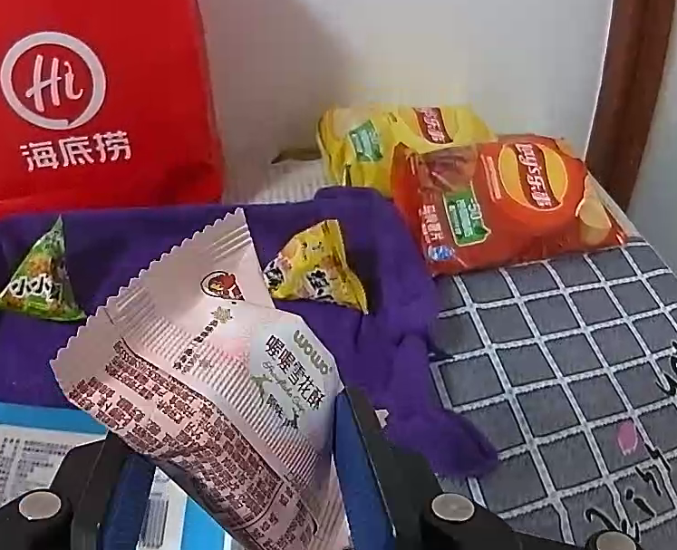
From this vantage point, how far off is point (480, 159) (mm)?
roughly 433 mm
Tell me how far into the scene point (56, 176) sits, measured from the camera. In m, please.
roughly 0.418 m
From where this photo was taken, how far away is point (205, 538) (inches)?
roughly 8.9 in
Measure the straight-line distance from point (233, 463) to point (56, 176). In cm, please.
roughly 40.6 cm
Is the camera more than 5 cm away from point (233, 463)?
yes
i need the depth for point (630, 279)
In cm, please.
roughly 43.0 cm
